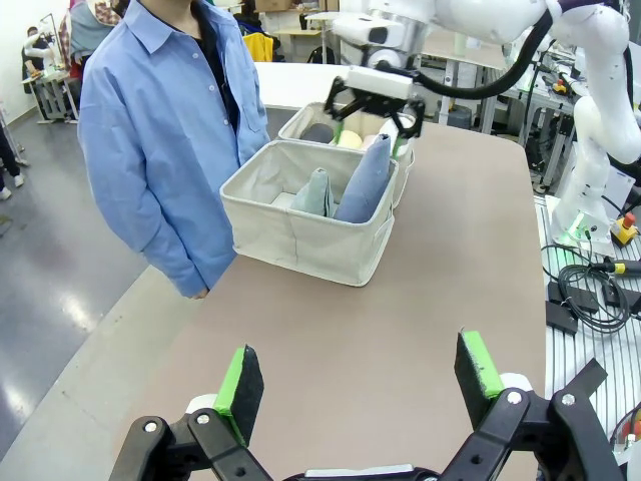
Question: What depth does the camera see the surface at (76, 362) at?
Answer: ~143.7 centimetres

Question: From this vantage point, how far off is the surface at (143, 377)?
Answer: ~140.9 centimetres

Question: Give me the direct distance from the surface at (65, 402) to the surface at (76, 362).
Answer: ~22.4 centimetres

